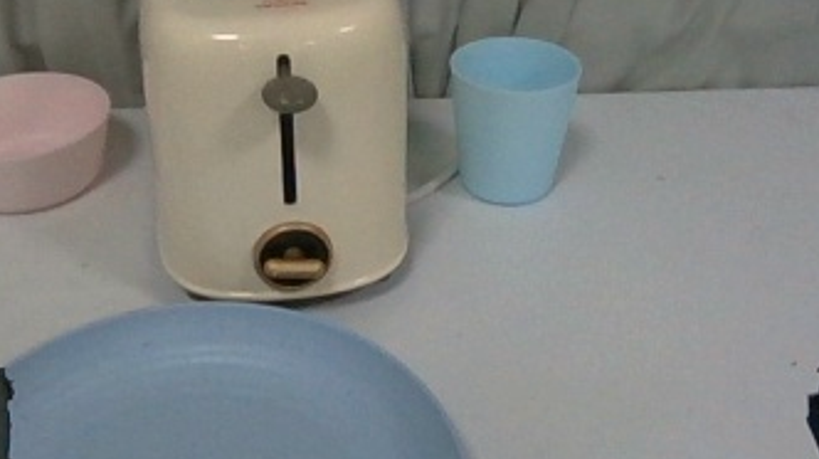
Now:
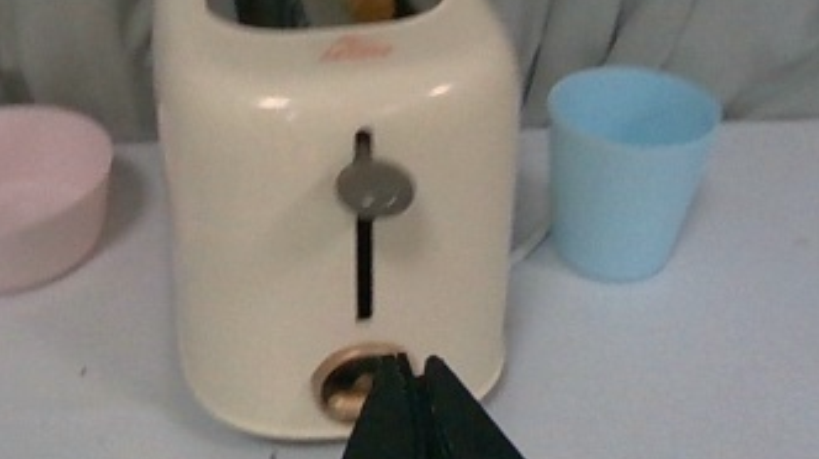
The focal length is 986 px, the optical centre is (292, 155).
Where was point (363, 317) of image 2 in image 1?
[290, 200]
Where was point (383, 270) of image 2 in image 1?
[303, 163]
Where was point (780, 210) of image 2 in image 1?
[650, 157]
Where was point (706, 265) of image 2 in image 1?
[582, 195]
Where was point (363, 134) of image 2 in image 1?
[283, 57]
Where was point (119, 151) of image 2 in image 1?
[116, 112]
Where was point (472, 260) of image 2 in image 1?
[371, 160]
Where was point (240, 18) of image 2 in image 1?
out of view
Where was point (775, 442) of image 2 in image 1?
[611, 311]
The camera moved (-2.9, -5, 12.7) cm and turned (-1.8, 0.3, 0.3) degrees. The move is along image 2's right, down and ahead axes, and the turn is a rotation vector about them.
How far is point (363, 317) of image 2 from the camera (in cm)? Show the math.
Same point in image 1: (290, 200)
Lens distortion: small
Without the rotation = (290, 200) rotated by (1.8, -0.3, -0.3) degrees = (285, 169)
Disparity in y = 169 - 317 = -148 px
Pixels from centre = 169 - 155 = 14 px
Depth = (focal length · move down - pixels from centre · move ahead) / disparity = (986 · (-5) - 14 · 12.7) / (-148) = (-4930 - 177.8) / (-148) = -5107.8 / (-148) = 34.5 cm
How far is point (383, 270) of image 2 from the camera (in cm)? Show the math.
Same point in image 1: (303, 163)
Lens distortion: small
Without the rotation = (303, 163) rotated by (1.8, -0.3, -0.3) degrees = (298, 132)
Disparity in y = 132 - 270 = -138 px
Pixels from centre = 132 - 155 = -23 px
Depth = (focal length · move down - pixels from centre · move ahead) / disparity = (986 · (-5) - (-23) · 12.7) / (-138) = (-4930 - (-292.1)) / (-138) = -4637.9 / (-138) = 33.6 cm
